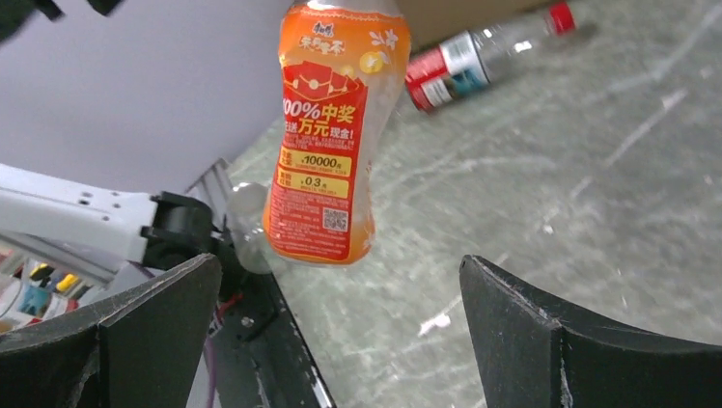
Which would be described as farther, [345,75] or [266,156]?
[266,156]

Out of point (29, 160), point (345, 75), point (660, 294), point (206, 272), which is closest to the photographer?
point (206, 272)

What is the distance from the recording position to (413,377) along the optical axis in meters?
0.365

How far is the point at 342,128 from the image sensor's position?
0.680 feet

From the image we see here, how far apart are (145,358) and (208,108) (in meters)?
0.699

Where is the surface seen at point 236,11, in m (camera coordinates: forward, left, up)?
(0.673, 0.200, 0.310)

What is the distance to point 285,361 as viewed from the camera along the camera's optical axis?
17.61 inches

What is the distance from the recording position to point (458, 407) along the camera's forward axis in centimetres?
33.2

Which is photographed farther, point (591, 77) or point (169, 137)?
point (169, 137)

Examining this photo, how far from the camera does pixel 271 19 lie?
0.703 m

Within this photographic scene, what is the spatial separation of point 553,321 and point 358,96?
5.77 inches

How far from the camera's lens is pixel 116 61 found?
2.072 ft

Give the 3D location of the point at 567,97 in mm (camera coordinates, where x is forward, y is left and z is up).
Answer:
(443, -217, 112)

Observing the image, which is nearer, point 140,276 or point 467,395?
point 467,395

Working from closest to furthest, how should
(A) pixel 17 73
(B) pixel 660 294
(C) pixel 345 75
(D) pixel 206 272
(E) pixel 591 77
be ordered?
1. (D) pixel 206 272
2. (C) pixel 345 75
3. (B) pixel 660 294
4. (E) pixel 591 77
5. (A) pixel 17 73

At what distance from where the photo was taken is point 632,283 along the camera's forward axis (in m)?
0.316

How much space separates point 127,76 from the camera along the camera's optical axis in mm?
648

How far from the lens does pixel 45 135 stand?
2.085 ft

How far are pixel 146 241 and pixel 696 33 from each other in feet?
1.931

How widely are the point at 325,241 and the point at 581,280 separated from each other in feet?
0.742

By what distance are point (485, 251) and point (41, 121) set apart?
2.182 ft

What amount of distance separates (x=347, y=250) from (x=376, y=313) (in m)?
0.206

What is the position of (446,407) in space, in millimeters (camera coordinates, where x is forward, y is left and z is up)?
(337, -69, -166)
